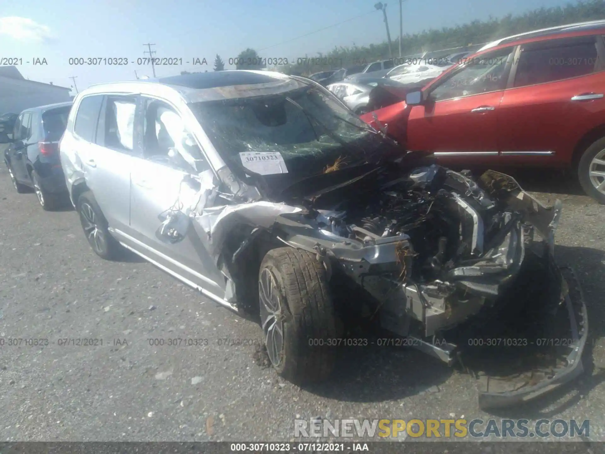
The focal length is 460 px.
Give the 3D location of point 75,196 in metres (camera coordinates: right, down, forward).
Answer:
(-2.57, -0.34, 5.22)

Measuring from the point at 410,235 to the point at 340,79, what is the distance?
1855 centimetres

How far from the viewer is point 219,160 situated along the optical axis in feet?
10.4

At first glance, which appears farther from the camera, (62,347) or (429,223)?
(62,347)

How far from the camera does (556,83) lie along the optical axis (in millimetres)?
5020

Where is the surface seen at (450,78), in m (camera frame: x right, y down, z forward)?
(1.88, -1.89, 5.88)

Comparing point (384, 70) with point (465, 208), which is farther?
point (384, 70)

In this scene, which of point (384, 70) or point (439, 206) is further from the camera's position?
point (384, 70)

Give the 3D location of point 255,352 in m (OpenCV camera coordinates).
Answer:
(-0.33, 0.89, 3.28)

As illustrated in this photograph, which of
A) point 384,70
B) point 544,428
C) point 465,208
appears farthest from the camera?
point 384,70

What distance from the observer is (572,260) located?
12.9ft

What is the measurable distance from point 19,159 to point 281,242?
714 cm

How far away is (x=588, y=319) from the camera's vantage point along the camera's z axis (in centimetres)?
310

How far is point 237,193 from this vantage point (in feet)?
9.85

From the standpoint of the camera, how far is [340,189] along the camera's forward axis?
3.21 metres

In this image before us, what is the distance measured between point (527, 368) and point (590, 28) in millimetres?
4146

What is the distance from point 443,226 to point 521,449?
4.31 ft

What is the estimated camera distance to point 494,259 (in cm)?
259

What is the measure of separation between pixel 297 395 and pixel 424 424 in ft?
2.52

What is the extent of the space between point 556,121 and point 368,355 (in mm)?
3558

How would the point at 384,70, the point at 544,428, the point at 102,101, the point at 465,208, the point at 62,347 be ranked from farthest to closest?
the point at 384,70 > the point at 102,101 > the point at 62,347 > the point at 465,208 > the point at 544,428

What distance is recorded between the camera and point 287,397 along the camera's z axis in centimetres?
285

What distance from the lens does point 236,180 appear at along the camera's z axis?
3.06 meters
